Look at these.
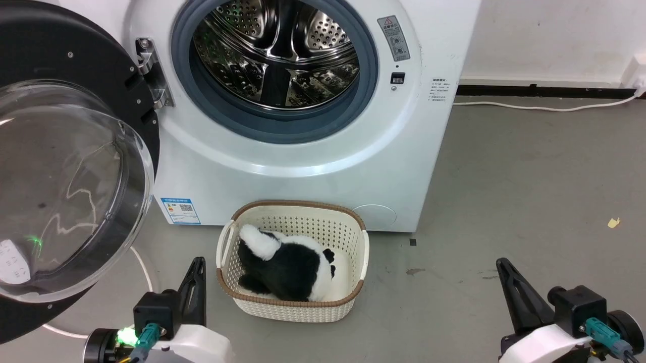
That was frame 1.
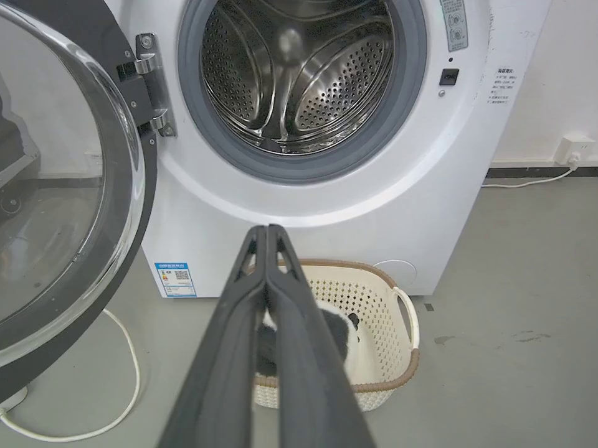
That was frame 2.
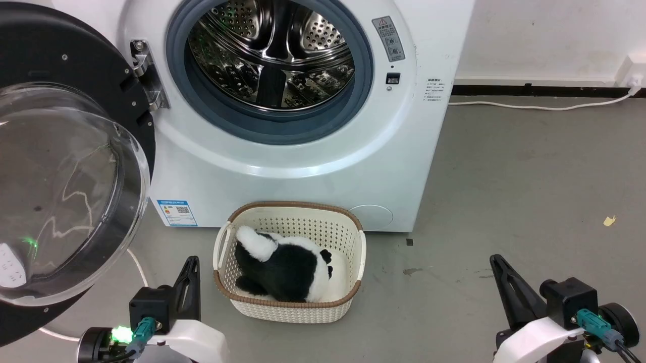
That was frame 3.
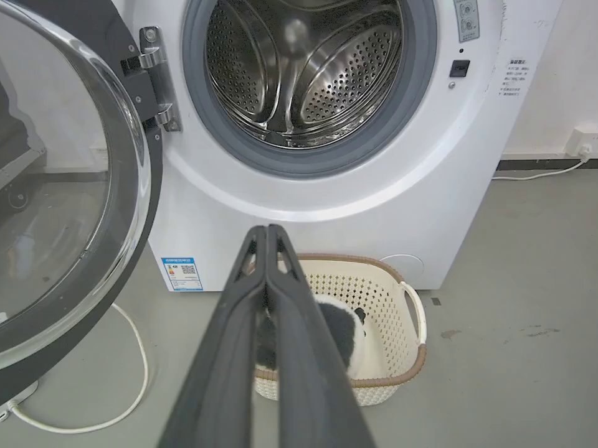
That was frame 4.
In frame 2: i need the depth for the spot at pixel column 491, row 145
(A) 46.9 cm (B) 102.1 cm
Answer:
(A)
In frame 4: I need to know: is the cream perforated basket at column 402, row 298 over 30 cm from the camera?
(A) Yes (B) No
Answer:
(A)
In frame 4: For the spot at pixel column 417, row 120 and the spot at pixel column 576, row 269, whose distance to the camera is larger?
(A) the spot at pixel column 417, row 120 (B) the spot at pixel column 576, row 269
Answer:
(B)
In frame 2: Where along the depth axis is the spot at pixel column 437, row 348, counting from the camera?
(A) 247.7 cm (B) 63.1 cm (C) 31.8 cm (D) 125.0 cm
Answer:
(B)
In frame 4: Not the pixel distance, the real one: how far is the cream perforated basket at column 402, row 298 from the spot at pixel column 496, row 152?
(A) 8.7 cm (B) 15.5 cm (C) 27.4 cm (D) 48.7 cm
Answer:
(C)
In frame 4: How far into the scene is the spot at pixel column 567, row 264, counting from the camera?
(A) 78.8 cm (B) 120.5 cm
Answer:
(A)
